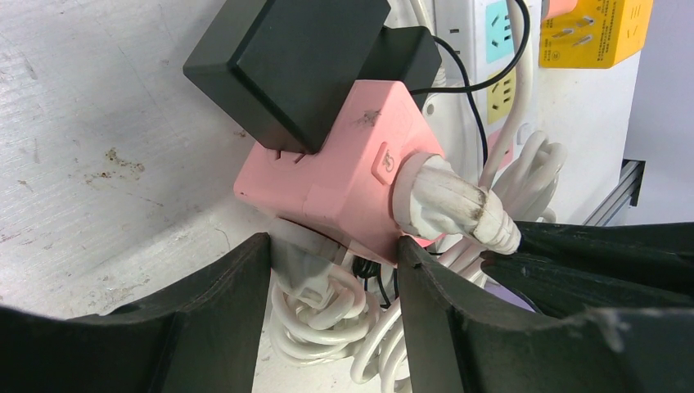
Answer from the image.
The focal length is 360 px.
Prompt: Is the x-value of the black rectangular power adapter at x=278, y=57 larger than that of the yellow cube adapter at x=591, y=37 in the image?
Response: no

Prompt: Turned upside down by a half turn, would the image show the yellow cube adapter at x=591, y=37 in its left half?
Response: yes

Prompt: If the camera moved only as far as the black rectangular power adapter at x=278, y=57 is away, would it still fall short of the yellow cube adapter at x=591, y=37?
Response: yes

